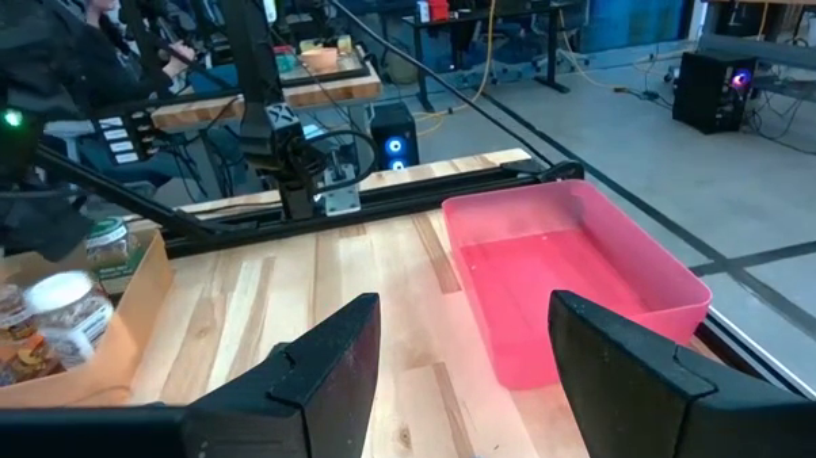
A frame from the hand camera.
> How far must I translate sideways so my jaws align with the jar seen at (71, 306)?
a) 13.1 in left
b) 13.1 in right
a
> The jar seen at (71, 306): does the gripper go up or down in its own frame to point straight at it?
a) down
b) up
a
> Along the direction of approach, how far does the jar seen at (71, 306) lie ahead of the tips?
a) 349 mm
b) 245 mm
b
